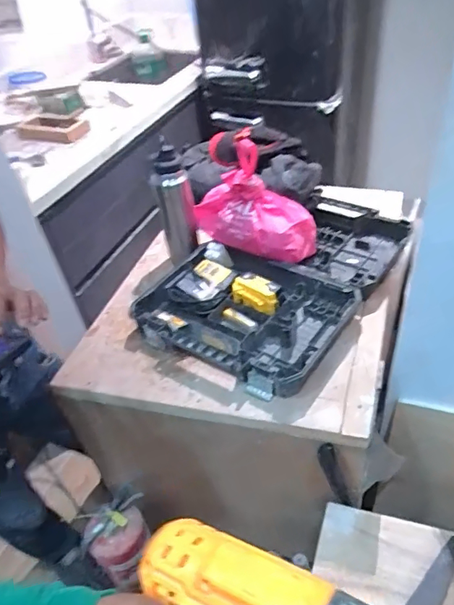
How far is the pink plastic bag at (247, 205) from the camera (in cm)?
113.7
